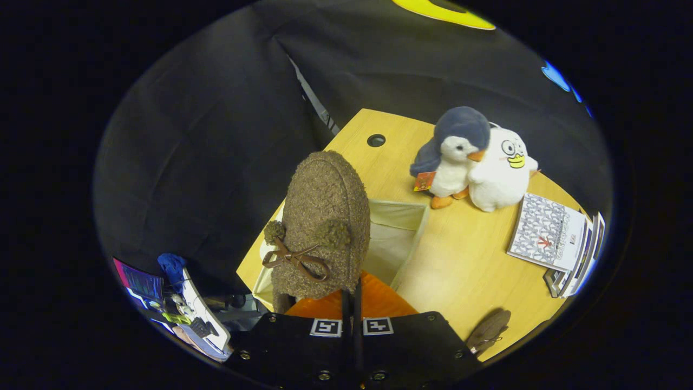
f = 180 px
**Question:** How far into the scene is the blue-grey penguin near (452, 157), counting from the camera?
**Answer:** About 10.1 inches

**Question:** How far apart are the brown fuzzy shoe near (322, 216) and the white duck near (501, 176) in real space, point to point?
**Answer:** About 12.6 inches

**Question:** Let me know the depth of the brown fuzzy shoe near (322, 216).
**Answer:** About 4.5 inches

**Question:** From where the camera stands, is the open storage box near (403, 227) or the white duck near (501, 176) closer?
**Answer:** The white duck

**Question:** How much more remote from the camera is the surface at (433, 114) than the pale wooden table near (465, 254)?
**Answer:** About 7.2 inches

